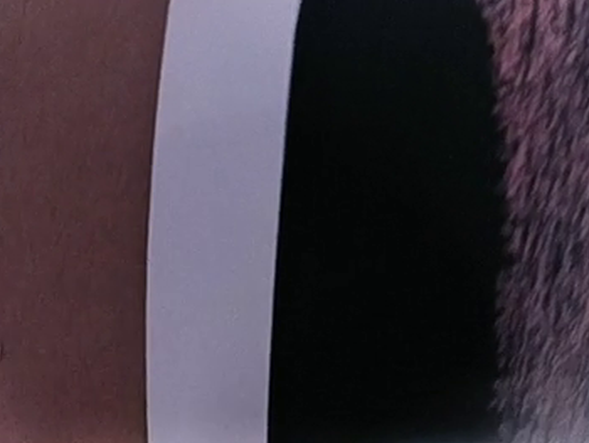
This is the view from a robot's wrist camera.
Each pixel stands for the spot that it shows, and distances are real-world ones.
Input: how far between point 182,364 and point 423,297
Output: It comes to 5.1 centimeters.
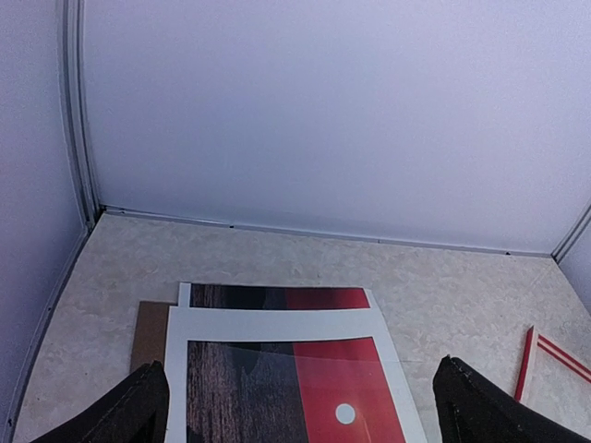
Input: how far between point 510,165 and point 278,85
Output: It comes to 47.5 centimeters.
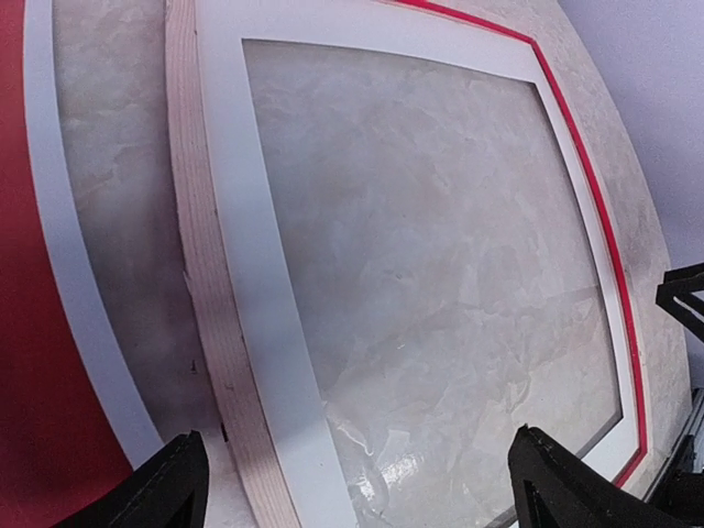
Input: how far between point 398,136 and point 531,78
Output: It comes to 19.7 centimeters.
